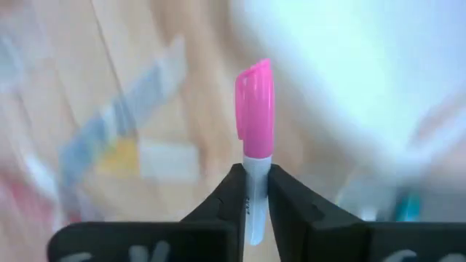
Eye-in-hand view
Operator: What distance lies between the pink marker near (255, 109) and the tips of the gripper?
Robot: 32 millimeters.
